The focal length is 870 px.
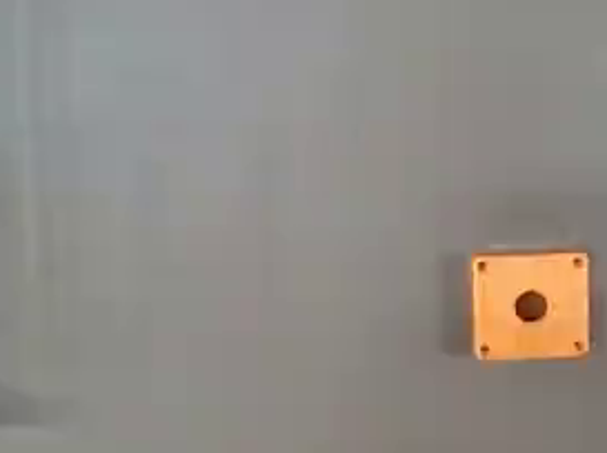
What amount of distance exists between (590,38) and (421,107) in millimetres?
123

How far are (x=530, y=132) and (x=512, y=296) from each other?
4.52 inches

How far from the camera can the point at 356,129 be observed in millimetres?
598

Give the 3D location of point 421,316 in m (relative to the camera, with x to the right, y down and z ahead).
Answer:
(0.084, 0.065, 0.610)

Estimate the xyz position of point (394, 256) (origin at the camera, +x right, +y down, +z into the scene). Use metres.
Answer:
(0.065, 0.022, 0.606)

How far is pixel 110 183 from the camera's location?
0.62 metres

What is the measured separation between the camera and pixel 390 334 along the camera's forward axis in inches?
24.13

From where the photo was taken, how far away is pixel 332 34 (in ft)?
1.94

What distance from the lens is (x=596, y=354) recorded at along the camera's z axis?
602 mm

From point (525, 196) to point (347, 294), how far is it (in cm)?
14.2

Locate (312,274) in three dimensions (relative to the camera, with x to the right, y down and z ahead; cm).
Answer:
(0.7, 3.4, 61.2)

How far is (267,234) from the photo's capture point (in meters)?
0.61

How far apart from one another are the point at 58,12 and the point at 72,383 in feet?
0.86

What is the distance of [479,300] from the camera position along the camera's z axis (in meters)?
0.57

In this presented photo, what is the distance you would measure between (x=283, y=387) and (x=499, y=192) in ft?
0.68

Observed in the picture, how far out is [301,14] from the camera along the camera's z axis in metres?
0.59

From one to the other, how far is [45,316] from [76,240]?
2.39 inches

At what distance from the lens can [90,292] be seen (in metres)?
0.63
